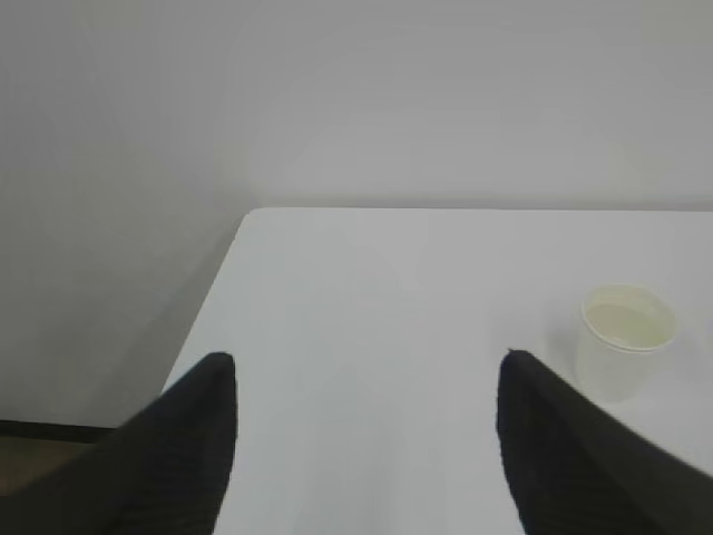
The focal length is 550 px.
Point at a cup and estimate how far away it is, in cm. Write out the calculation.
Location: (627, 328)
Edges: (619, 400), (631, 286)
Size in pixels = √((631 - 619)² + (400 - 286)²) = 115 px
Real size ≈ 9.9 cm
Distance from the camera = focal length · real size / size in pixels = 550 · 9.9 / 115 = 47.3 cm
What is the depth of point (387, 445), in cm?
46.3
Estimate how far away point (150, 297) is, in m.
0.920
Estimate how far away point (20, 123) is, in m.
0.703
